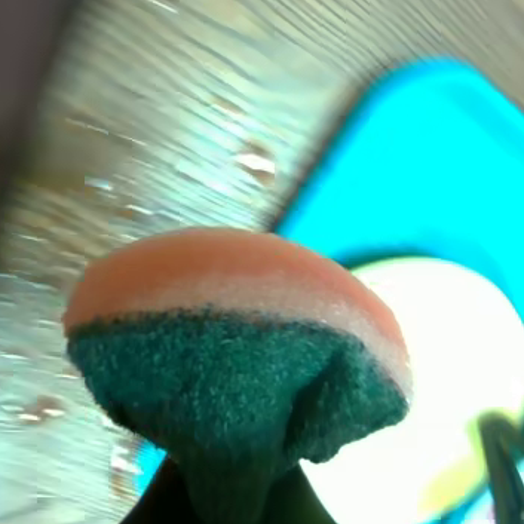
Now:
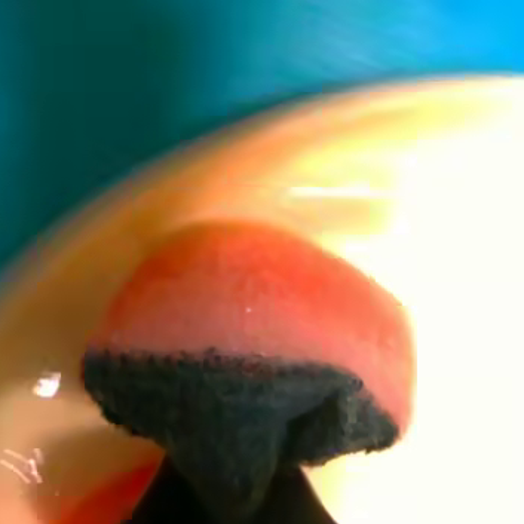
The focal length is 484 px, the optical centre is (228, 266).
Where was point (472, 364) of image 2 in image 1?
[456, 321]
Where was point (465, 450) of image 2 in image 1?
[445, 353]
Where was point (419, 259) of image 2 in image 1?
[453, 279]
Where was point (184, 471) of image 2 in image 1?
on the gripper
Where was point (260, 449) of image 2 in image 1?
on the gripper
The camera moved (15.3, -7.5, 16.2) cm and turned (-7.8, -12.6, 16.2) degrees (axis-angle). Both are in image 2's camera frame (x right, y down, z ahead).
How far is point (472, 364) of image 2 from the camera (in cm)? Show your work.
In image 1: (456, 321)
Lens distortion: small
Without the rotation = (456, 321) rotated by (7.8, 12.6, -16.2) degrees = (601, 167)
Parallax in y = 167 - 364 = -197 px
Pixels from centre = 167 - 266 = -99 px
Depth = (focal length * move down - pixels from centre * move ahead) / parallax = (484 * (-7.5) - (-99) * 16.2) / (-197) = (-3630 - (-1603.8)) / (-197) = -2026.2 / (-197) = 10.3 cm
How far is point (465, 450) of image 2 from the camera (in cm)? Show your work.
In image 1: (445, 353)
Lens distortion: small
Without the rotation = (445, 353) rotated by (7.8, 12.6, -16.2) degrees = (595, 206)
Parallax in y = 206 - 450 = -244 px
Pixels from centre = 206 - 266 = -60 px
Depth = (focal length * move down - pixels from centre * move ahead) / parallax = (484 * (-7.5) - (-60) * 16.2) / (-244) = (-3630 - (-972)) / (-244) = -2658 / (-244) = 10.9 cm
